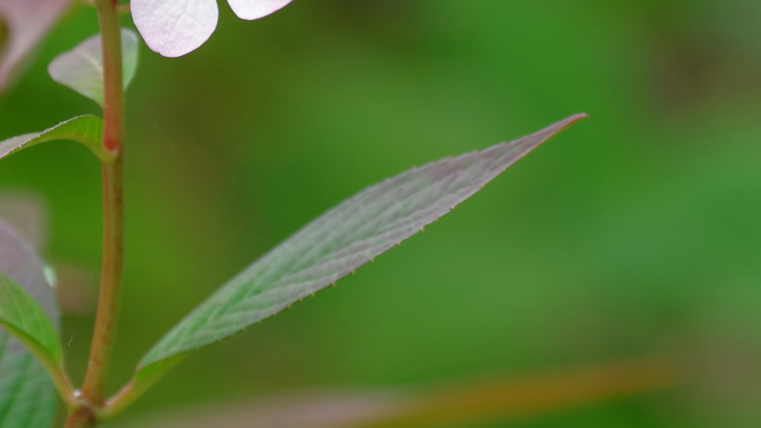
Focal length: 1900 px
Q: At what distance from the camera does the pointed leaf tip at pixel x=340, y=245 appear?
(a) 129 mm (b) 237 mm
A: (b)
